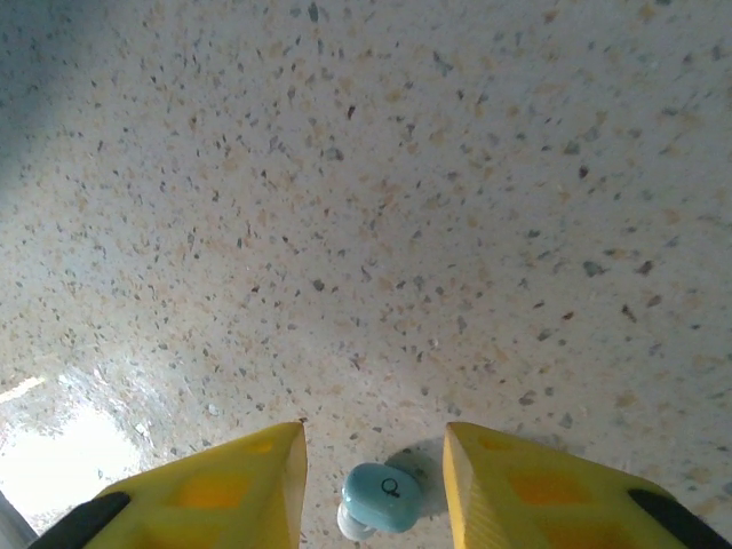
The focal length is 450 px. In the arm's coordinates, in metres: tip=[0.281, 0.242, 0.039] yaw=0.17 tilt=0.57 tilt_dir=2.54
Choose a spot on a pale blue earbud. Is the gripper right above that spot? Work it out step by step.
Pale blue earbud: pixel (383, 498)
Spot straight below the gripper: (419, 400)
Error right in the image ≈ -0.006 m
Error up in the image ≈ -0.023 m
Image right, in the arm's axes = (cos(yaw), sin(yaw)) = (cos(0.17), sin(0.17)) = (0.986, 0.169)
Image up, in the arm's axes = (-sin(yaw), cos(yaw)) = (-0.169, 0.986)
Move = error right · image right + error up · image up = -0.006 · (0.986, 0.169) + (-0.023) · (-0.169, 0.986) = (-0.002, -0.024) m
New position = tip + move = (0.281, 0.242) + (-0.002, -0.024) = (0.279, 0.218) m
Length of the move = √((-0.002)² + (-0.024)²) = 0.024 m
Lined up (within 0.02 m)? 0.024 ≥ 0.02, so no
